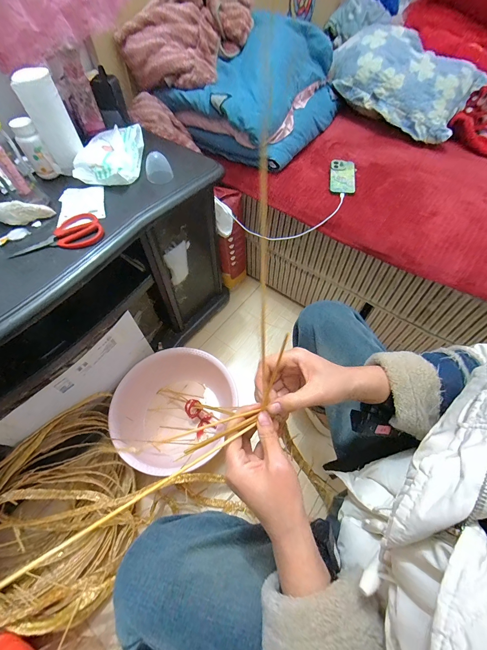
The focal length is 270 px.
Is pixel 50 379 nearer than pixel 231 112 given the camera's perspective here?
Yes

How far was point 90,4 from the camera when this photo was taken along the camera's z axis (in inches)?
20.56

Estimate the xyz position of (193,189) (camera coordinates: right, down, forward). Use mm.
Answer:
(-113, -309, 617)

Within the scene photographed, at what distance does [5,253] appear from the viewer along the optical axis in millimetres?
492

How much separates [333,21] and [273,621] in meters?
2.355

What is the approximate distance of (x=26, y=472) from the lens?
0.637m

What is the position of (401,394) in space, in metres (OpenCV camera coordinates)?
(0.199, 0.088, 0.341)

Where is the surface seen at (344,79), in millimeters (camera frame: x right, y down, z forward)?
(377, -912, 1011)

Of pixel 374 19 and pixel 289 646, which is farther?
pixel 374 19

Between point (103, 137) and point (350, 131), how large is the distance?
34.24 inches

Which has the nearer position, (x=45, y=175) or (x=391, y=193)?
(x=45, y=175)

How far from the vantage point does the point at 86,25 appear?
21.04 inches

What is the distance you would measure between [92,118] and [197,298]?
56.6cm

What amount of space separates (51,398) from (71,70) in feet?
2.603

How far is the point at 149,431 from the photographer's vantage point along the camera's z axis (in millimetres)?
833

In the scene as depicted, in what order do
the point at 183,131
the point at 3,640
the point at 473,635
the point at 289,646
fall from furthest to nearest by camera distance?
1. the point at 183,131
2. the point at 3,640
3. the point at 289,646
4. the point at 473,635

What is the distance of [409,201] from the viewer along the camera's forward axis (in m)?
0.801

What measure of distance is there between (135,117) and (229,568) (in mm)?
1033

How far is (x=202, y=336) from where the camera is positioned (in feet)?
3.320

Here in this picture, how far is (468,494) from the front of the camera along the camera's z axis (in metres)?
0.170

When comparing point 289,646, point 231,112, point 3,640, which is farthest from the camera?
point 231,112

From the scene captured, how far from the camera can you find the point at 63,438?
0.700m

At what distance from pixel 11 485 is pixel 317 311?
76.9cm
